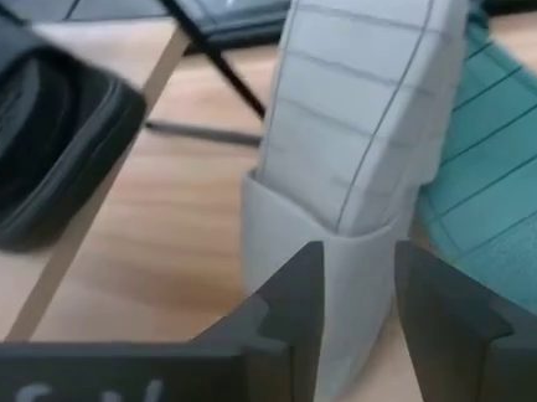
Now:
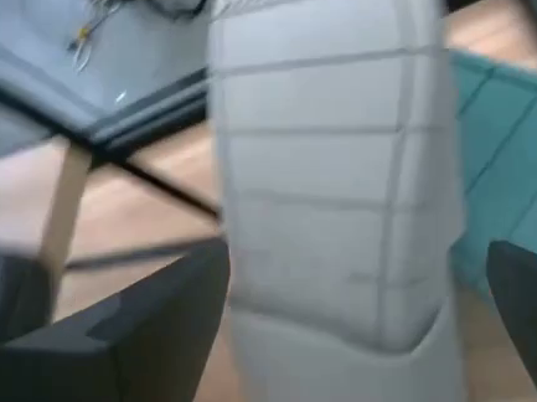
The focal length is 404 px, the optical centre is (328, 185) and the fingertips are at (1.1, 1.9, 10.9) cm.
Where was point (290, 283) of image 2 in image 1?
[293, 173]
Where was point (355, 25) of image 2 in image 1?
out of view
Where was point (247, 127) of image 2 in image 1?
[300, 52]
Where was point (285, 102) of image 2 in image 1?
[332, 41]
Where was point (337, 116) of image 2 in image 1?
[362, 62]
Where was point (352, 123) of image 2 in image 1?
[370, 70]
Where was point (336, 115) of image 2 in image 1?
[361, 62]
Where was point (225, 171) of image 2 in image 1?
[276, 82]
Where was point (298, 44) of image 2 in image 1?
[355, 0]
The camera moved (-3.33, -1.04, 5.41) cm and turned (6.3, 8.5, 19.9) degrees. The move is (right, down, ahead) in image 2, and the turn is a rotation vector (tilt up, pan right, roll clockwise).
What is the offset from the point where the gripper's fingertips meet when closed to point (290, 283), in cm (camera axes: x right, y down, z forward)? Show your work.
Match in image 1: (293, 173)
Lens distortion: small
Without the rotation = (293, 173) rotated by (-6.3, -8.5, -19.9) degrees = (238, 240)
Shift in x = 238 - 290 = -52 px
Pixels from centre = 238 - 328 = -90 px
Depth = (focal length × move right - pixels from centre × move ahead) / shift = (404 × (-3.33) - (-90) × 5.41) / (-52) = (-1345.32 - (-486.9)) / (-52) = -858.42 / (-52) = 16.5 cm
Right of the camera = (x - centre x) × depth / focal length = (290 - 328) × 16.5 / 404 = -1.6 cm
Down from the camera = (y - centre y) × depth / focal length = (283 - 185) × 16.5 / 404 = 4.0 cm
From the fingertips = (right, down, depth) - fingertips = (-1.6, 4.0, 16.5) - (1.1, 1.9, 10.9) = (-2.7, 2.1, 5.6) cm
Is that point where the fingertips would close? no
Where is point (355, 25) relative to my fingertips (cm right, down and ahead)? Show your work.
Match in image 1: out of view, so can't triangulate
Estimated depth ≈ 14.2 cm
Right of the camera = (x - centre x) × depth / focal length = (355 - 328) × 14.2 / 404 = 0.9 cm
Down from the camera = (y - centre y) × depth / focal length = (25 - 185) × 14.2 / 404 = -5.6 cm
From the fingertips = (right, down, depth) - fingertips = (0.9, -5.6, 14.2) - (1.1, 1.9, 10.9) = (-0.2, -7.5, 3.3) cm
Is that point where the fingertips would close? no
